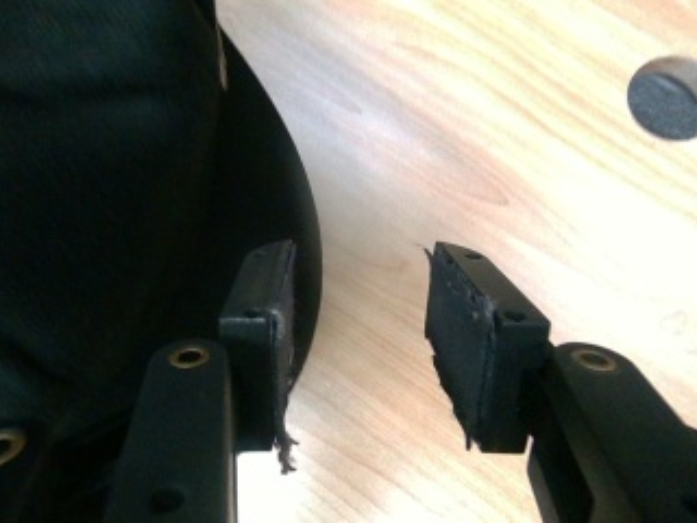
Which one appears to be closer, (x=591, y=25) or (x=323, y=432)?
(x=323, y=432)

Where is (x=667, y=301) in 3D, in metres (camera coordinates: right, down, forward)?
(0.169, 0.021, 0.263)

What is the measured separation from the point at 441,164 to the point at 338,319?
0.10 m

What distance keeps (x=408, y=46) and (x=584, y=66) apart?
0.10m

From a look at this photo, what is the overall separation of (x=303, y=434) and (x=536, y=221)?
0.17 m

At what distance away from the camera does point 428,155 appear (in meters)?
0.28

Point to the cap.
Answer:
[18,164]

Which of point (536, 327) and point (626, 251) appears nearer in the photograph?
point (536, 327)

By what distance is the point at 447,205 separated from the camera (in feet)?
0.89

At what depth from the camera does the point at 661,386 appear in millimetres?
257

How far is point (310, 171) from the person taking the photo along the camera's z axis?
0.901ft

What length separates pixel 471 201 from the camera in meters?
0.27

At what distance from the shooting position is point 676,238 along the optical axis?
267 mm

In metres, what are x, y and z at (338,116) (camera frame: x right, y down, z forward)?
(-0.006, -0.085, 0.279)

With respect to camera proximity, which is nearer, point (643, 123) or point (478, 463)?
point (478, 463)

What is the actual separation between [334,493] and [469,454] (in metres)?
0.07

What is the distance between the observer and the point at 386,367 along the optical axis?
259 millimetres

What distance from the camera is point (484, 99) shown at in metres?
0.28
